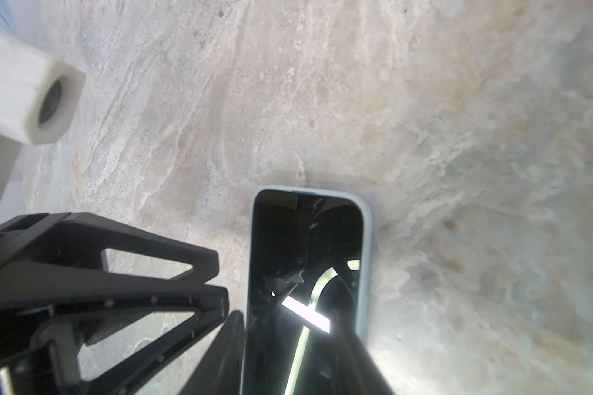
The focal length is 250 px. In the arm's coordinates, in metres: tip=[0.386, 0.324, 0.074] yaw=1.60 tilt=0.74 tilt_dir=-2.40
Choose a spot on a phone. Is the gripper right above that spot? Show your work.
Phone: pixel (310, 235)
Spot straight below the gripper: (329, 286)
Gap right in the picture ≈ -0.009 m
Gap up in the picture ≈ 0.025 m
Picture right, in the arm's axes = (cos(yaw), sin(yaw)) = (cos(1.60), sin(1.60)) = (-0.029, 1.000)
Picture up, in the arm's axes = (-sin(yaw), cos(yaw)) = (-1.000, -0.029)
Move = gap right * picture right + gap up * picture up = -0.009 * (-0.029, 1.000) + 0.025 * (-1.000, -0.029) = (-0.025, -0.010) m
Goal = tip + move = (0.386, 0.324) + (-0.025, -0.010) = (0.361, 0.314) m
Length of the move = sqrt((-0.025)^2 + (-0.010)^2) = 0.027 m
Lined up (within 0.02 m)? 0.027 >= 0.02, so no
